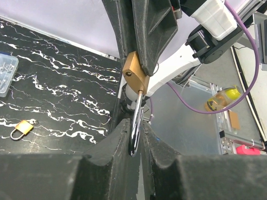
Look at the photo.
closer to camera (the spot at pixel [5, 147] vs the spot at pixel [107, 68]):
spot at pixel [5, 147]
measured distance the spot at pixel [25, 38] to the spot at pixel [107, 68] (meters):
0.330
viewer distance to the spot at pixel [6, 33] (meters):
0.670
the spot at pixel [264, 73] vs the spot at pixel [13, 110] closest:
spot at pixel [13, 110]
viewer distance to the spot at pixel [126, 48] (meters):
0.157
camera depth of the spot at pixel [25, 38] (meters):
0.690
